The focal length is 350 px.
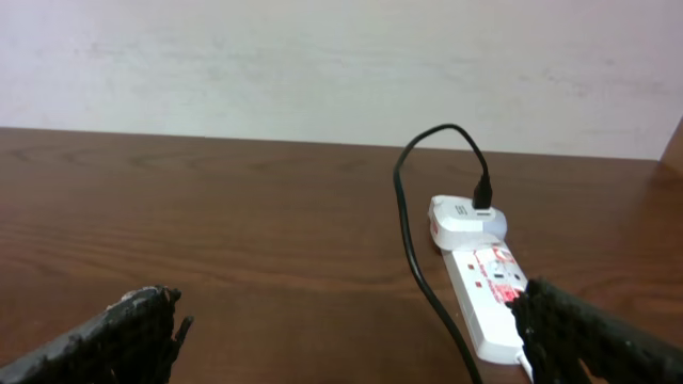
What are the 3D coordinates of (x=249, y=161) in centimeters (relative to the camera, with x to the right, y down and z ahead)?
(-14.2, -4.6, 55.2)

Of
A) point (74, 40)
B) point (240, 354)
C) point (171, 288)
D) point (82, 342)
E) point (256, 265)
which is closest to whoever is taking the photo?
point (82, 342)

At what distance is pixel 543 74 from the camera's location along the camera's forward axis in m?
0.555

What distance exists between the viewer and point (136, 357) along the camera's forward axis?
0.263 feet

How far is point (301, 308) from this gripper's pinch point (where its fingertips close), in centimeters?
22.4

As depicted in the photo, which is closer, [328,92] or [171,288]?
[171,288]

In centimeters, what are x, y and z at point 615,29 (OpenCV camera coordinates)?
(41.7, -24.3, 51.7)

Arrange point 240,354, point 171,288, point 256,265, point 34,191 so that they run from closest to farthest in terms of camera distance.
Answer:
point 240,354 < point 171,288 < point 256,265 < point 34,191

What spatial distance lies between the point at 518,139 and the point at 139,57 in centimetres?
65.8

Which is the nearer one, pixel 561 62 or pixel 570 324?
pixel 570 324

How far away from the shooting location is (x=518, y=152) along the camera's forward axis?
0.624 meters

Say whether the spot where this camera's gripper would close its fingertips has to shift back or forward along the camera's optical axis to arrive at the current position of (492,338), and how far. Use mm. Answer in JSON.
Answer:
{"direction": "forward", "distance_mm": 165}

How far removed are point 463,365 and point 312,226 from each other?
214 millimetres

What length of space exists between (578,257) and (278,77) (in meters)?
0.488

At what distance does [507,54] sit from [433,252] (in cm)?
36.5

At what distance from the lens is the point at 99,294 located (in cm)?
31.0

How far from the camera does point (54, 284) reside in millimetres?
320

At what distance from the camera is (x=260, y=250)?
0.370 metres

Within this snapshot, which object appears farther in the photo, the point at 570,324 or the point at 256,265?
the point at 256,265

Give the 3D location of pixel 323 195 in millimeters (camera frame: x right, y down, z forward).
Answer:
(-20, 7, 469)

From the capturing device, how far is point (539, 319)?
8.0cm

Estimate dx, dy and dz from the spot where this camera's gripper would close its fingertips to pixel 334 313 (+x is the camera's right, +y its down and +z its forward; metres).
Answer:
(-0.003, 0.072, 0.207)

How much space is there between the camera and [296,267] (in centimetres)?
35.0

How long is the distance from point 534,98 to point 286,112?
41.8 centimetres

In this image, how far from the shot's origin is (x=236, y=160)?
554 millimetres

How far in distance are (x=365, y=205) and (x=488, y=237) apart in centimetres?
16.2

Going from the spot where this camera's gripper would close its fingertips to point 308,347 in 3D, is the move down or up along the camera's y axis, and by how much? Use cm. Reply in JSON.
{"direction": "down", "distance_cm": 8.9}
